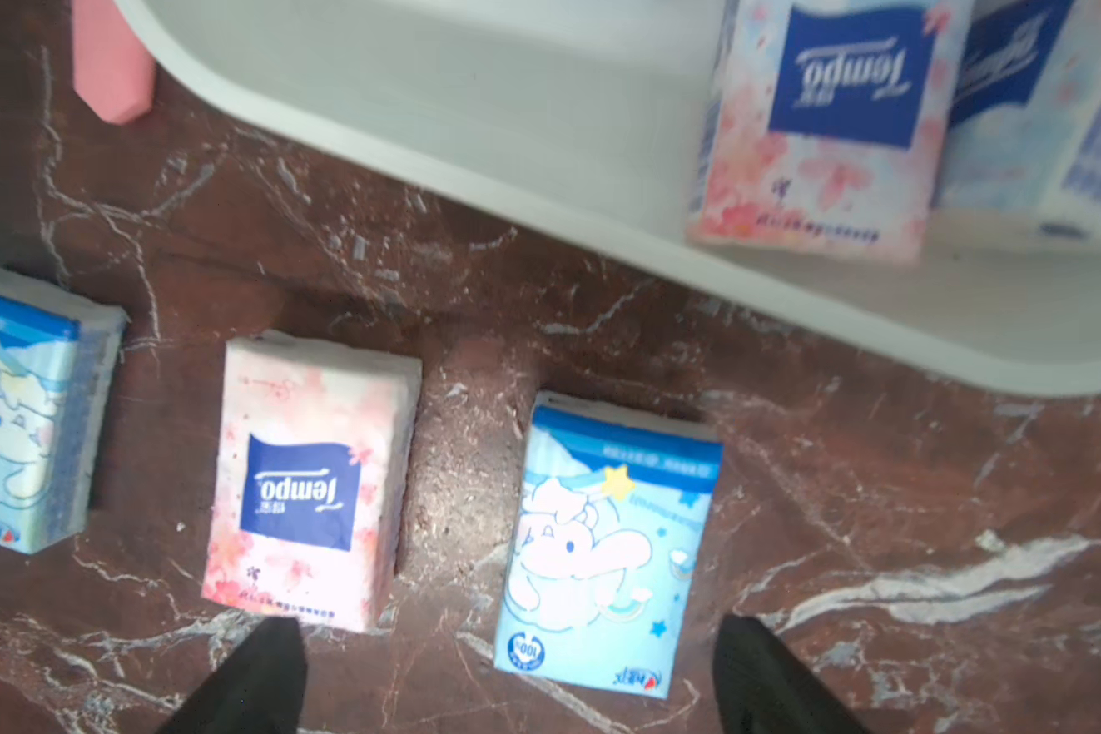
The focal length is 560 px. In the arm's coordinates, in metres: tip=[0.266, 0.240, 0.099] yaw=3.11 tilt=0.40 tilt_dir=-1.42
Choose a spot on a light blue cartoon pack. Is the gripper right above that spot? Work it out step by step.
Light blue cartoon pack: at (622, 473)
Where the gripper would land: (526, 504)
Offset right in the image ≈ 0.027 m
Offset up in the image ≈ 0.010 m
Image right, in the arm's axes = (cos(yaw), sin(yaw)) = (cos(3.11), sin(3.11)) = (-1.000, 0.032)
Image up, in the arm's axes = (-sin(yaw), cos(yaw)) = (-0.032, -1.000)
Move = offset right × image right + offset up × image up = 0.027 × (-1.000, 0.032) + 0.010 × (-0.032, -1.000) = (-0.027, -0.009) m
New position = tip + move = (0.266, 0.240) + (-0.027, -0.009) = (0.239, 0.231) m
Length of the move = √((-0.027)² + (-0.009)²) = 0.028 m
Lined up (within 0.02 m)? 0.028 ≥ 0.02, so no
